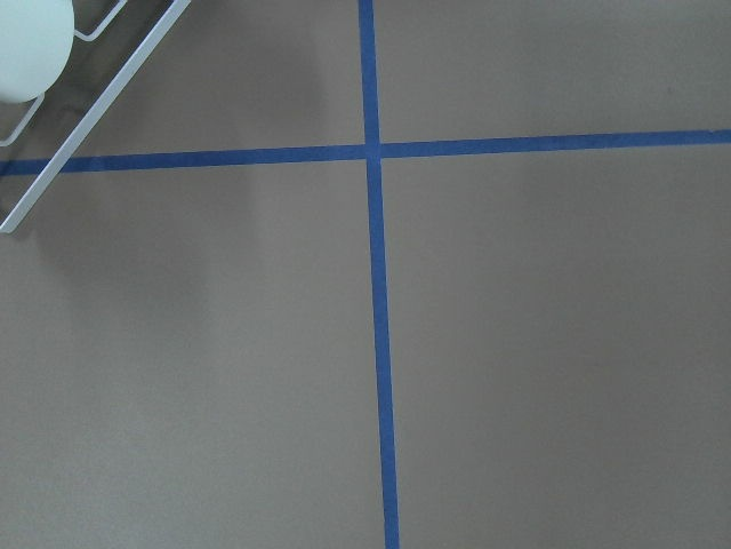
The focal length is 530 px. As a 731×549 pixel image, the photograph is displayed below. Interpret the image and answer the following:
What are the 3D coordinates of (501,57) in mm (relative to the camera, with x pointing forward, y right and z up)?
(359, 92, 149)

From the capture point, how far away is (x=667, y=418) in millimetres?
373

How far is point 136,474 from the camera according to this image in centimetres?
36.4

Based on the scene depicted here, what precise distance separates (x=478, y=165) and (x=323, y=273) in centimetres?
12.8

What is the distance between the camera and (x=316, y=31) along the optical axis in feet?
1.166

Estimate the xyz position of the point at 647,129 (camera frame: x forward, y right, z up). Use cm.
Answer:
(36.4, 19.3, 10.1)

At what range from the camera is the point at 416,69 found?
1.176ft

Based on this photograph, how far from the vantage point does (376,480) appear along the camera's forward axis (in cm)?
36.9

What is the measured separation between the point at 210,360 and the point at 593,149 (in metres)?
0.299

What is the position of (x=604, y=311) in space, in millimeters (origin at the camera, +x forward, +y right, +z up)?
(368, 165, -24)

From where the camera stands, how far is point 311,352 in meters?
0.364

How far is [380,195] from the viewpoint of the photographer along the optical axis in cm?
36.1

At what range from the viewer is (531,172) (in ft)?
1.192

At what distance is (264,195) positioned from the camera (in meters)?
0.359

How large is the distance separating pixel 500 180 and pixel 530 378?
13.8 cm

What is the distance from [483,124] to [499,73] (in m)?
0.035

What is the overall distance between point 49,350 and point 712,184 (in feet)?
1.536

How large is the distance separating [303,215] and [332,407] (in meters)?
0.133
